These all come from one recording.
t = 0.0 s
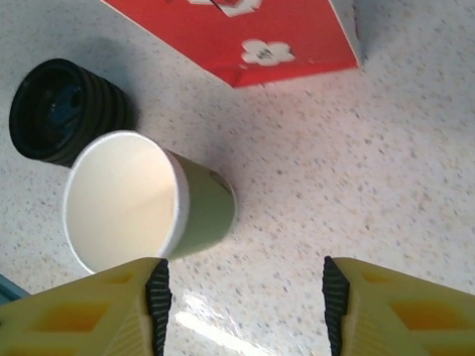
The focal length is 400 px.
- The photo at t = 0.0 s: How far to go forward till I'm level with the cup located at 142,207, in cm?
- 17.7 cm
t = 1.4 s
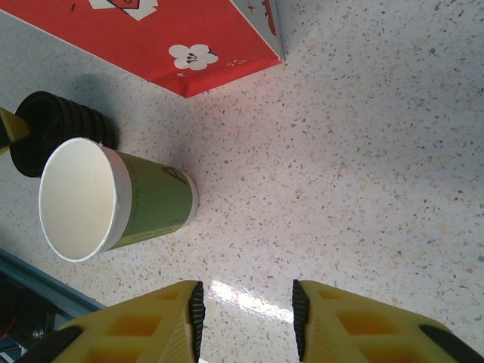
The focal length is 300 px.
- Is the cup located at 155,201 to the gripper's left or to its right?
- left
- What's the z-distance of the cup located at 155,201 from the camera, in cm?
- 22.8 cm
